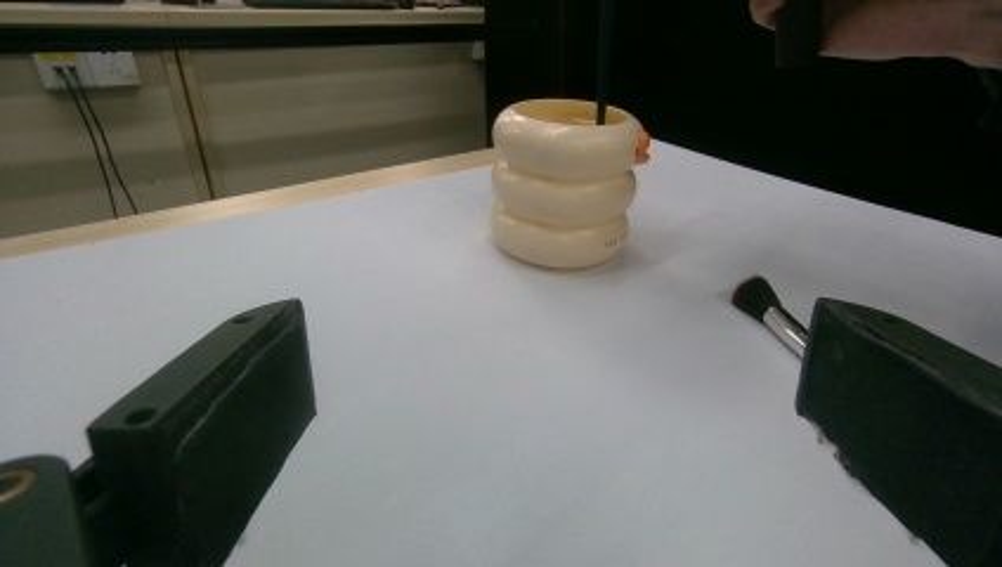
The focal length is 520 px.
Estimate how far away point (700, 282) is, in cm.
35.6
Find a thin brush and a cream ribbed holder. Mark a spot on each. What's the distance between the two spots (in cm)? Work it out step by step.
Thin brush: pixel (757, 301), depth ≈ 31.6 cm
Cream ribbed holder: pixel (561, 176), depth ≈ 32.1 cm
Gap across the image ≈ 14.4 cm
Depth gap = 32.1 - 31.6 = 0.5 cm
Distance = √(gap across the image² + depth gap²) = √(14.4² + 0.5²) = 14.4 cm
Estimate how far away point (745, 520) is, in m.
0.196
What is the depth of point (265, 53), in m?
1.400
